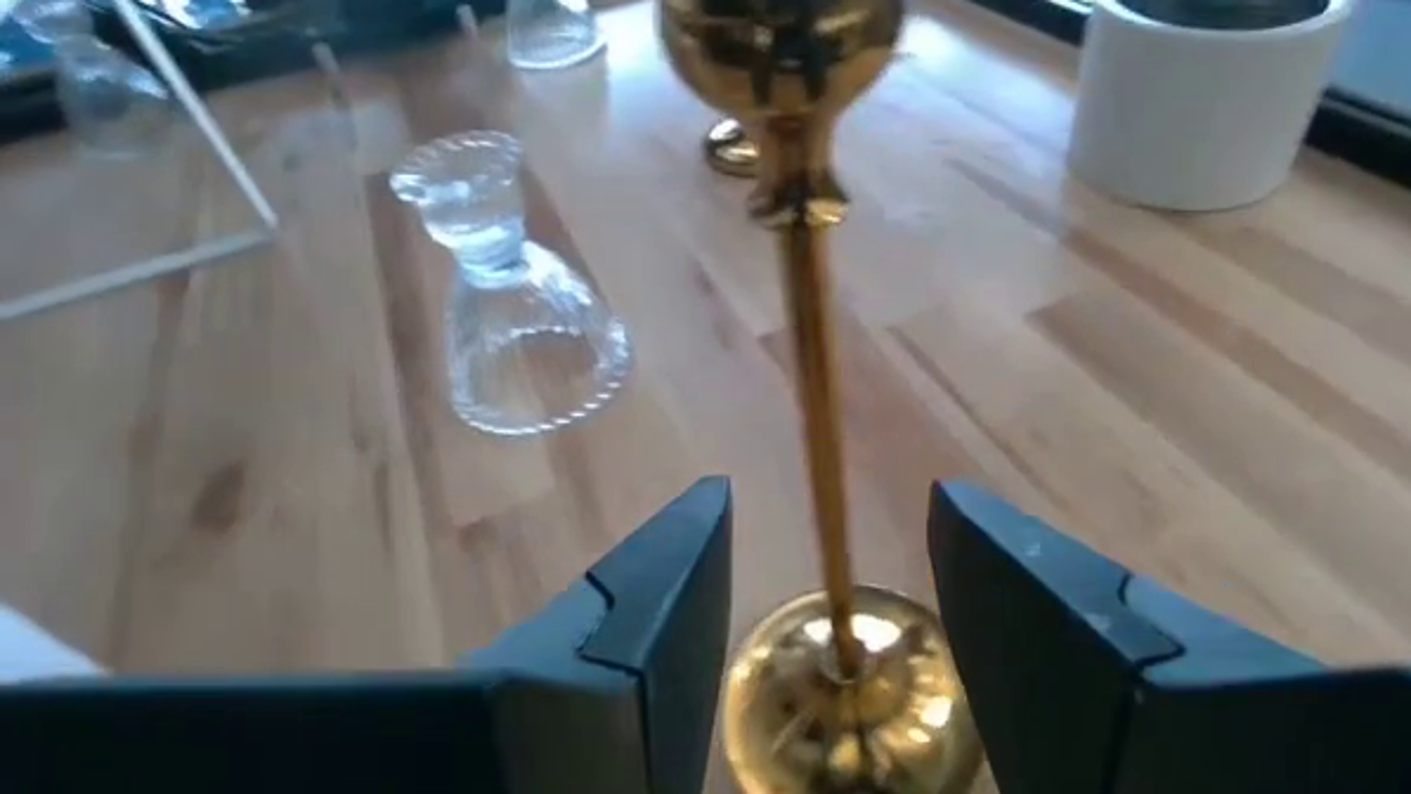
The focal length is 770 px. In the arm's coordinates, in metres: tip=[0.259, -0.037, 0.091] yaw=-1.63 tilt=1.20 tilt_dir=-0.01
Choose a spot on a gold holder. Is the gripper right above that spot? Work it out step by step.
Gold holder: pixel (781, 20)
Where the gripper would land: (844, 507)
Gap right in the image ≈ -0.001 m
Gap up in the image ≈ 0.002 m
Image right, in the arm's axes = (cos(yaw), sin(yaw)) = (cos(-1.63), sin(-1.63)) = (-0.059, -0.998)
Image up, in the arm's axes = (-sin(yaw), cos(yaw)) = (0.998, -0.059)
Move = gap right × image right + gap up × image up = -0.001 × (-0.059, -0.998) + 0.002 × (0.998, -0.059) = (0.002, 0.001) m
Target = tip + move = (0.259, -0.037) + (0.002, 0.001) = (0.261, -0.036) m
Distance to move = √(0.002² + 0.001²) = 0.002 m
Lined up (within 0.02 m)? 0.002 < 0.02, so yes
